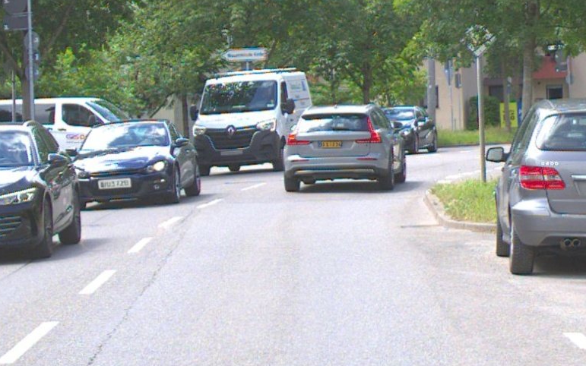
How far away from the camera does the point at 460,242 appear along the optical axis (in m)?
27.7

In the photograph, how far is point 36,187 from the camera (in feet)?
91.2

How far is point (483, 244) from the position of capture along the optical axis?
2726 centimetres

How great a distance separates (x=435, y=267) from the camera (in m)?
23.4

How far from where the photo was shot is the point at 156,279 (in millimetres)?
22556

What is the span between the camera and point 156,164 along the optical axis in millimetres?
41945

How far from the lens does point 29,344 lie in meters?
16.3

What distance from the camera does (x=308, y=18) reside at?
7796cm
